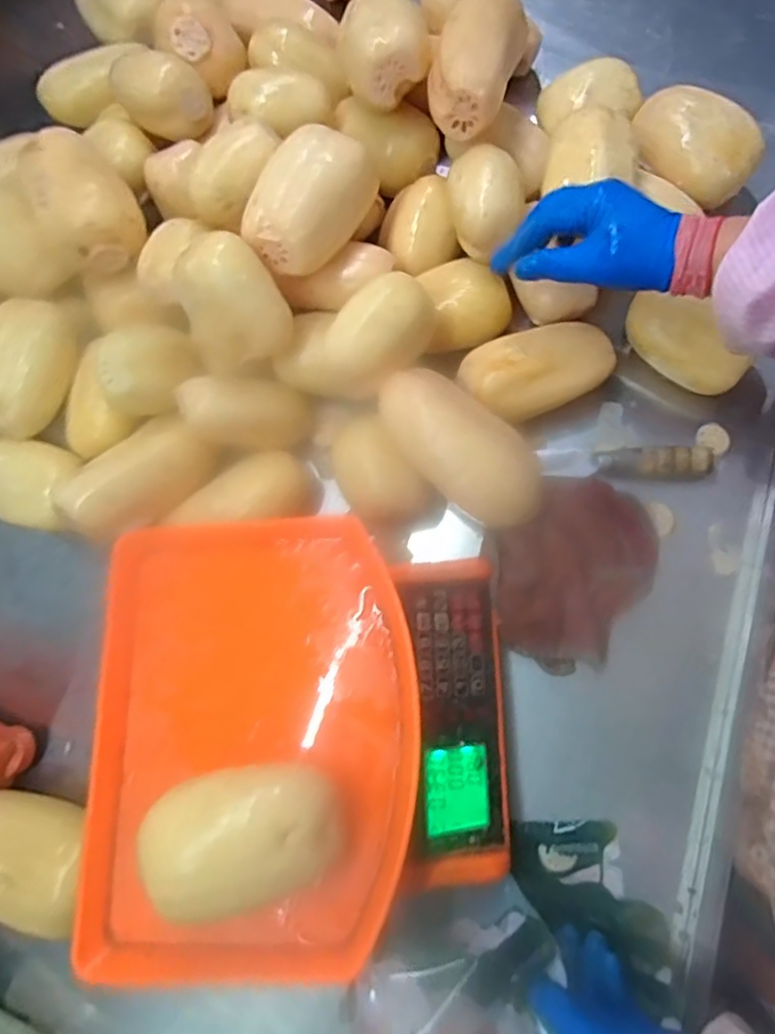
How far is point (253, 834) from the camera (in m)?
0.367
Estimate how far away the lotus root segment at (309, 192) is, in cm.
54.4
